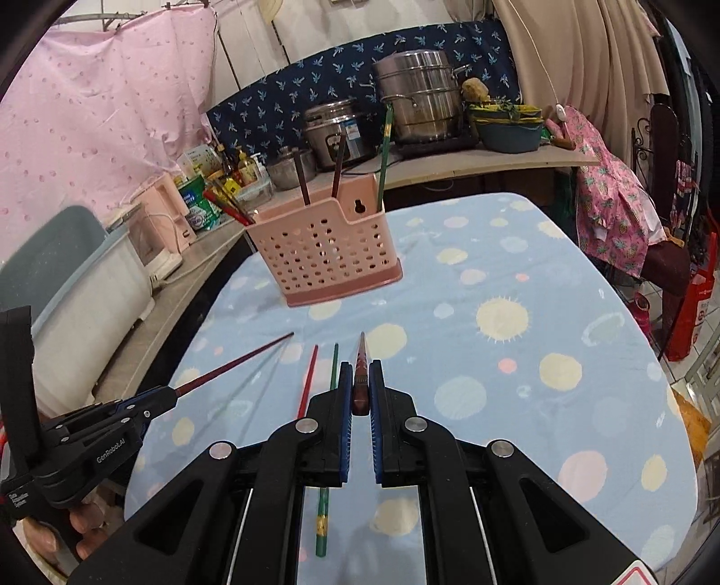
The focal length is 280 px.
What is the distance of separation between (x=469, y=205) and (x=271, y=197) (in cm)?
70.0

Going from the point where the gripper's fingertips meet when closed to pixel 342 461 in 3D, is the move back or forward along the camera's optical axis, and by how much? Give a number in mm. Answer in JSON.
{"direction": "back", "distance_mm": 65}

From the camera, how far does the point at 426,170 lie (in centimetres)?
68.2

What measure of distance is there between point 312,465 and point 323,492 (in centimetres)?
18.7

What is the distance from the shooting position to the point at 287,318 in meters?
0.411

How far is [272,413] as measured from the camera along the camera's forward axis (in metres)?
0.286

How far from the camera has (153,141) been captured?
0.729m

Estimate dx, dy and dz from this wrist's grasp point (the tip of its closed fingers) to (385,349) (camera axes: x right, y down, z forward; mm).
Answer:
(25, 17, 180)

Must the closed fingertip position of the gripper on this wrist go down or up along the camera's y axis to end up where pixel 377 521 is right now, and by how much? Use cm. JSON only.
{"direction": "down", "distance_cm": 13.9}

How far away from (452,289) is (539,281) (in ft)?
0.388

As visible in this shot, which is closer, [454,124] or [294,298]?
[294,298]

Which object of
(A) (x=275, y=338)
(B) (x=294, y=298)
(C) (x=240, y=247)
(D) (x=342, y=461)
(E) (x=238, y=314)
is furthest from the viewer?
(C) (x=240, y=247)

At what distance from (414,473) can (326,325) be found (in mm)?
317

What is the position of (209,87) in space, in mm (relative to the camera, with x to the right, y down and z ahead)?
(-770, -1083, 934)

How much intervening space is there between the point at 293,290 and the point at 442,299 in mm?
217

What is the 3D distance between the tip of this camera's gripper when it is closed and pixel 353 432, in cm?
14.5

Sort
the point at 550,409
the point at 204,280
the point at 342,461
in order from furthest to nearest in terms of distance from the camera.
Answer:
the point at 204,280
the point at 550,409
the point at 342,461

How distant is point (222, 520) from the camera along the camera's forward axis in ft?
0.136

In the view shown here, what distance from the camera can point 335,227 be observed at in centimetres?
34.3

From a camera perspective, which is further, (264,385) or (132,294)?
(132,294)

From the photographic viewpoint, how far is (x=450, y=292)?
1.133 ft

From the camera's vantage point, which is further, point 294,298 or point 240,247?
point 240,247

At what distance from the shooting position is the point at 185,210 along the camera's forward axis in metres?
0.672

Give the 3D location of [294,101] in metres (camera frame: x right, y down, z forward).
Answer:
(-0.300, -0.902, 0.988)

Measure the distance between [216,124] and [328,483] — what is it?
1.537 meters

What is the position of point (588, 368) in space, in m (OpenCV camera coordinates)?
(0.222, 0.065, 0.200)

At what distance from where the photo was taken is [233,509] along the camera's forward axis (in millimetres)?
49
